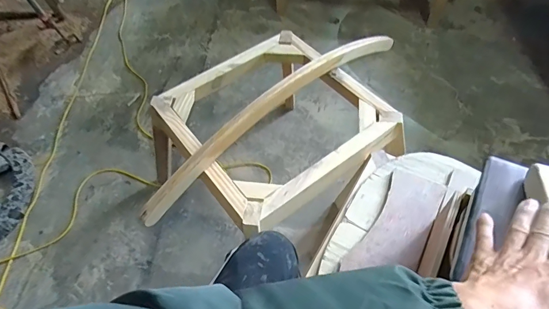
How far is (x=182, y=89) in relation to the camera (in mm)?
949

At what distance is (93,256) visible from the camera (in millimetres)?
1098

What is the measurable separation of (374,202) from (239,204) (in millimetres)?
266

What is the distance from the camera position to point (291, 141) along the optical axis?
4.348 ft

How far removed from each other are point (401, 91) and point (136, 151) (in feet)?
3.417

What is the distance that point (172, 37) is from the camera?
181.1 centimetres

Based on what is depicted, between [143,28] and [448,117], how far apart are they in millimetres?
1548

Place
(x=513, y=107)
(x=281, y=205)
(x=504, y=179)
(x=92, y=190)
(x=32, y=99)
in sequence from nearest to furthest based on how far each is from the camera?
1. (x=504, y=179)
2. (x=281, y=205)
3. (x=92, y=190)
4. (x=513, y=107)
5. (x=32, y=99)

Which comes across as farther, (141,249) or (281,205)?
(141,249)

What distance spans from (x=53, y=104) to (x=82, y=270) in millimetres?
766

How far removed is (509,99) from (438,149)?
1.283ft

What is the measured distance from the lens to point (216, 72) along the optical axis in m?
0.987

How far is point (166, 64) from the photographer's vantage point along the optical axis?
5.451 feet

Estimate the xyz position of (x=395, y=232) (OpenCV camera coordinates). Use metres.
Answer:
(0.219, 0.141, 0.665)

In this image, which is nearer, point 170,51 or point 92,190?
point 92,190

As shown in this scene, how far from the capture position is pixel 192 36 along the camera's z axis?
183.1 centimetres

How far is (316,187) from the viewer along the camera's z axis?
779 mm

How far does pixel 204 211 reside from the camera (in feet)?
3.885

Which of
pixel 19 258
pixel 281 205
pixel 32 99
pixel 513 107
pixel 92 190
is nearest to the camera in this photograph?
pixel 281 205

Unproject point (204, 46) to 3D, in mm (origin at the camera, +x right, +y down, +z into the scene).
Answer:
(-335, -513, 1740)

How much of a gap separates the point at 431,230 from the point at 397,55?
1.137 metres

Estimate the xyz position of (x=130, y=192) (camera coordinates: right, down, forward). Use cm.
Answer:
(-49.8, 13.1, 126.8)
